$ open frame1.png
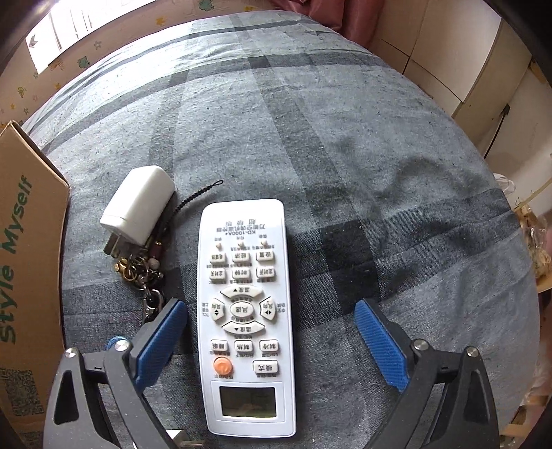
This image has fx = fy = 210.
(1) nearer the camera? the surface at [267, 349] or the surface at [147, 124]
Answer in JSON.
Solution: {"estimate": "surface at [267, 349]"}
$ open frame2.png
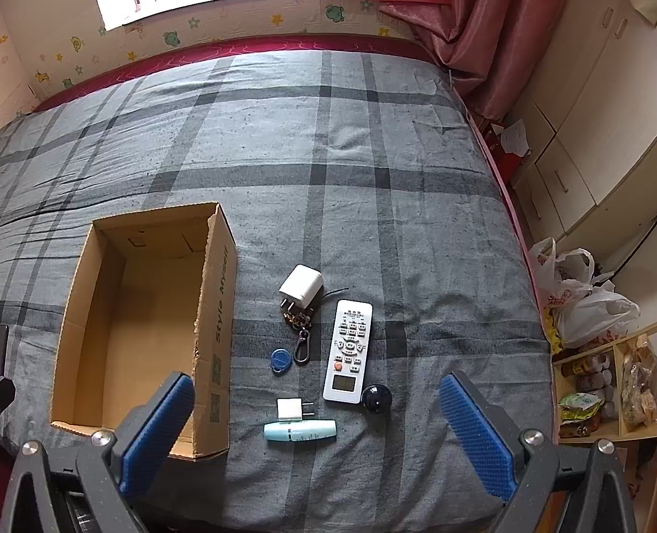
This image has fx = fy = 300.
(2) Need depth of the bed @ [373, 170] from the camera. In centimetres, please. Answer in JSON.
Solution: {"estimate_cm": 53.9}
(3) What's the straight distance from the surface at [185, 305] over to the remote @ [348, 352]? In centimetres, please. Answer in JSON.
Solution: {"estimate_cm": 24.5}
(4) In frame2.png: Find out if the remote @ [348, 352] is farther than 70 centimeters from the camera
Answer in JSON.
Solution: {"estimate": false}
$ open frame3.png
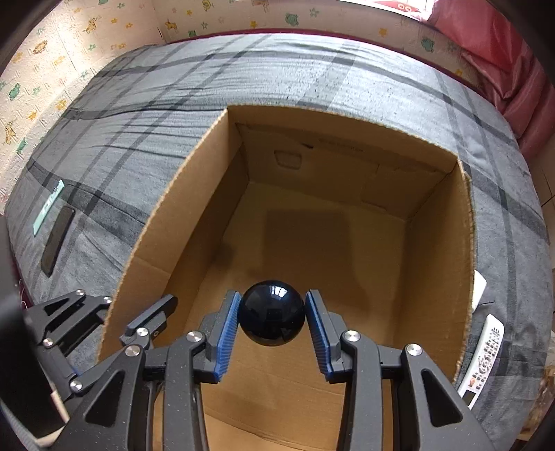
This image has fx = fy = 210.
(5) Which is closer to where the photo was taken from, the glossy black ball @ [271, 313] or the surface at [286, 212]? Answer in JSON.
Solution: {"estimate": "glossy black ball @ [271, 313]"}
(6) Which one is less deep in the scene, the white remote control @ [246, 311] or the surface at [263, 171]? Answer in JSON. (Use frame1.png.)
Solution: {"estimate": "white remote control @ [246, 311]"}
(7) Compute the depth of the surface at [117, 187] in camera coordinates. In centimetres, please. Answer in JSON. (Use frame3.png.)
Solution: {"estimate_cm": 29.9}
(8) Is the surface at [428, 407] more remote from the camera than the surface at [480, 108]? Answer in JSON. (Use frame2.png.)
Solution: {"estimate": false}
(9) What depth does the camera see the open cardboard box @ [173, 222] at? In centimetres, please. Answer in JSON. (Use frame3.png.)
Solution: {"estimate_cm": 14.5}
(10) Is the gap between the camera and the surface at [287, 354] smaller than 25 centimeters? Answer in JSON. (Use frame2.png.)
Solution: {"estimate": false}
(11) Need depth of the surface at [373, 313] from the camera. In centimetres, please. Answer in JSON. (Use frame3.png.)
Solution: {"estimate_cm": 19.1}
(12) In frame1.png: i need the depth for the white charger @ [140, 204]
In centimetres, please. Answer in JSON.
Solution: {"estimate_cm": 11.2}
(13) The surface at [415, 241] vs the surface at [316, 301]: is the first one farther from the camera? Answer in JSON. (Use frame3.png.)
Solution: {"estimate": true}
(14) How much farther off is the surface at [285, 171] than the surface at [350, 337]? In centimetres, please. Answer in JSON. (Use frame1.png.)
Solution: {"estimate_cm": 4.0}
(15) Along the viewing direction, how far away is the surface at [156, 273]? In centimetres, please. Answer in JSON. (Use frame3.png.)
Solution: {"estimate_cm": 13.8}
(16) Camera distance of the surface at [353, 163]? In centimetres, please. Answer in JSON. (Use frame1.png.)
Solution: {"estimate_cm": 14.3}
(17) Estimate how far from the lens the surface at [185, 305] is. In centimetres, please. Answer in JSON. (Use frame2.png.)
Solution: {"estimate_cm": 40.5}
